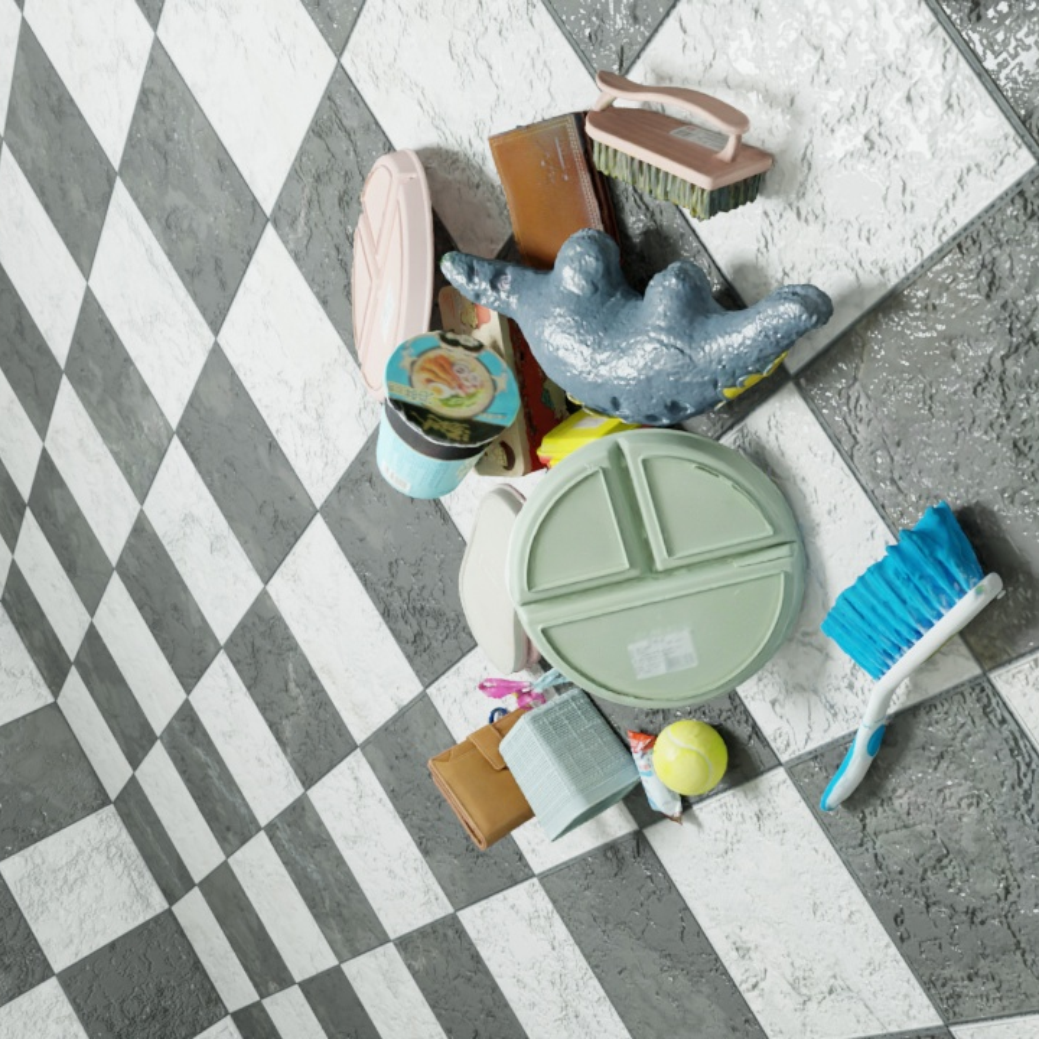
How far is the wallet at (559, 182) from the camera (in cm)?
104.6
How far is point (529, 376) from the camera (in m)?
1.107
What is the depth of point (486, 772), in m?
1.333
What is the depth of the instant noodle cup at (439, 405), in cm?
110.4
